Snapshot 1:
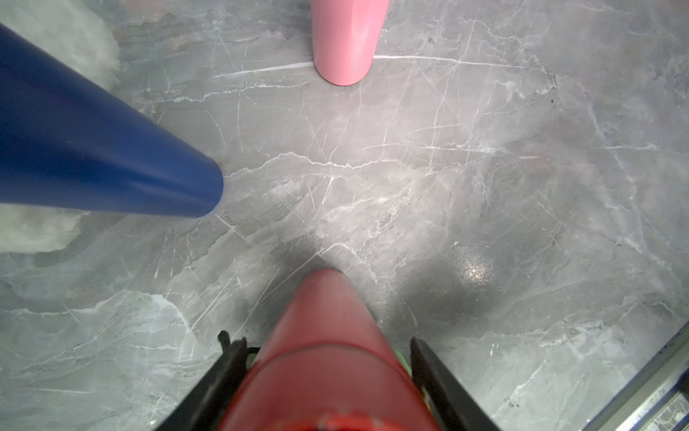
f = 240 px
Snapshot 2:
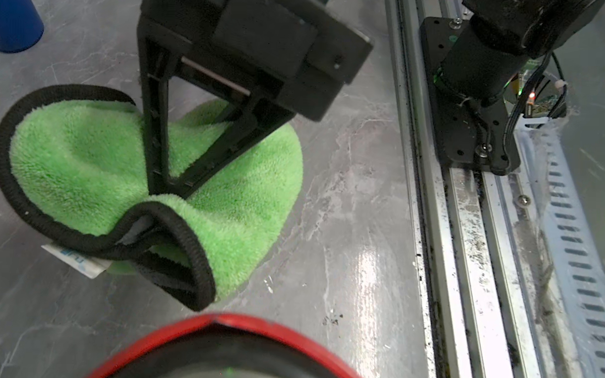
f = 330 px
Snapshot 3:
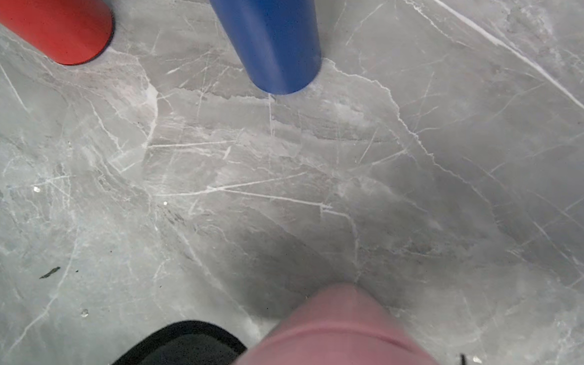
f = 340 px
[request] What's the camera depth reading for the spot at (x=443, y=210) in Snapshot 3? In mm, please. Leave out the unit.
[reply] 230
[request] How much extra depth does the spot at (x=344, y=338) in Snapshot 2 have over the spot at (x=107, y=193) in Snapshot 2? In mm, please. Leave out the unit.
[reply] 136
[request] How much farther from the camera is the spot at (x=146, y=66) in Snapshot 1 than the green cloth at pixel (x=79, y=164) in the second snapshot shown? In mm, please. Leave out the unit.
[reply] 118
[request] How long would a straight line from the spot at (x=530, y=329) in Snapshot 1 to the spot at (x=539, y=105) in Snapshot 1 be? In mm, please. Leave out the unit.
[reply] 225
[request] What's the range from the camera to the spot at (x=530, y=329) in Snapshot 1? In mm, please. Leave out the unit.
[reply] 252
